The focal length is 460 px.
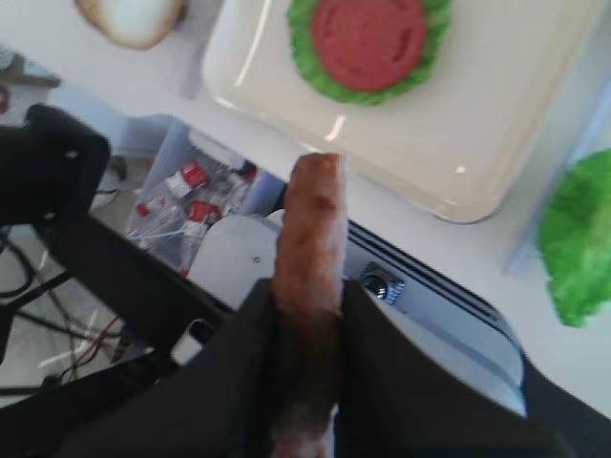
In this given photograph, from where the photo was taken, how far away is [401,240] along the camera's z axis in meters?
0.349

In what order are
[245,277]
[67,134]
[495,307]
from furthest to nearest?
1. [245,277]
2. [67,134]
3. [495,307]

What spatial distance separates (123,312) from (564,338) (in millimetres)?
390

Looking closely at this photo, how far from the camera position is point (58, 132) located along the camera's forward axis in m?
0.476

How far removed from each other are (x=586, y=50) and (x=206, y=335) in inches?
15.01

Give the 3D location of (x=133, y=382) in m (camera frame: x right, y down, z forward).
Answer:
(-0.166, 0.159, 0.445)

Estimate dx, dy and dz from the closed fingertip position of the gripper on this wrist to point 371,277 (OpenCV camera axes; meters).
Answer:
(0.105, 0.078, 0.641)

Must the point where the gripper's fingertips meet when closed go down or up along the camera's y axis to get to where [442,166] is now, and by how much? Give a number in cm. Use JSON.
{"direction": "up", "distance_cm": 6.0}

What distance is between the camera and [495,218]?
0.323 meters

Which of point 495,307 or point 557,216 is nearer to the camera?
point 557,216

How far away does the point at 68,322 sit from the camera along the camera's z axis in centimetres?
190.5

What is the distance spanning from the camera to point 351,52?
32.8 cm

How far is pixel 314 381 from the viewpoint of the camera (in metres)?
0.104

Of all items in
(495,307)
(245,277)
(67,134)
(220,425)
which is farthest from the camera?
(245,277)

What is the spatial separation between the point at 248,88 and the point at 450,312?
0.522 m

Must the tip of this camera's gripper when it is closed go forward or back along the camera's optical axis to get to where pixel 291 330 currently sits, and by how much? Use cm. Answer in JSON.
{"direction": "back", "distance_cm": 1.8}

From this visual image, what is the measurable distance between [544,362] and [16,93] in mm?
1795

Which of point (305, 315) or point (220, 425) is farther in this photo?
point (305, 315)

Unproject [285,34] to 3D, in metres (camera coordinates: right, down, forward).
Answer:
(-0.018, -0.147, 0.382)

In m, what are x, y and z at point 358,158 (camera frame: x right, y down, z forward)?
(0.039, -0.043, 0.357)

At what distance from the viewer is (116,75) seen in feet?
1.504

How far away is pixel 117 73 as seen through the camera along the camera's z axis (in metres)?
0.457

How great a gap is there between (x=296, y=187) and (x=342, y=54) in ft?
0.789

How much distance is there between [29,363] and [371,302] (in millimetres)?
2335

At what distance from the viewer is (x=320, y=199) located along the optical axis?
113 mm

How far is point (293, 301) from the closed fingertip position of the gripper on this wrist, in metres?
0.018

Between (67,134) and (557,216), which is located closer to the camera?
(557,216)
